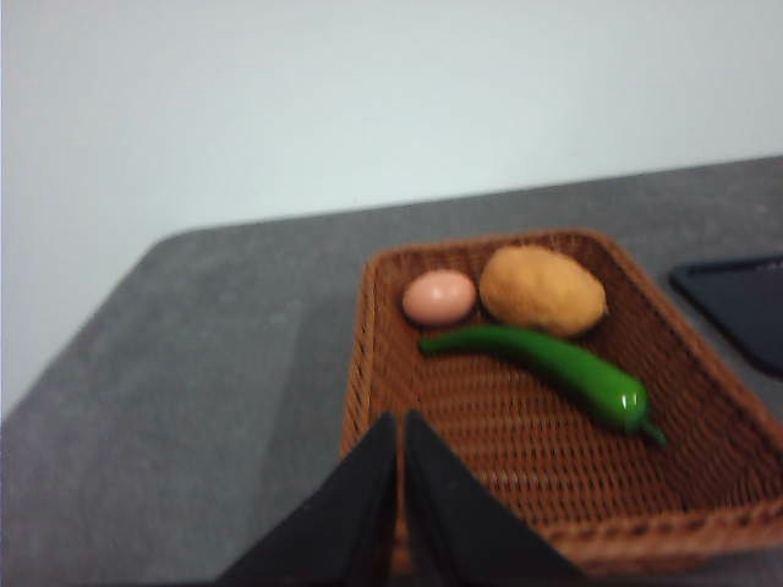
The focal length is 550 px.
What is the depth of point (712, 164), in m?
0.741
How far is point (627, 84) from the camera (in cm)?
68.2
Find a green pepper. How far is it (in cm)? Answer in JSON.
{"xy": [604, 390], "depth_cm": 31.4}
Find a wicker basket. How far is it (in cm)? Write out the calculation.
Position in the image: (629, 506)
Opposite edges: (346, 402), (759, 402)
Apparent span = 759 − 346 = 413 px
Physical span ≈ 19.9 cm
Distance from the camera = focal length × physical span ÷ apparent span = 550 × 19.9 ÷ 413 = 26.5 cm
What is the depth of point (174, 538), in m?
0.301
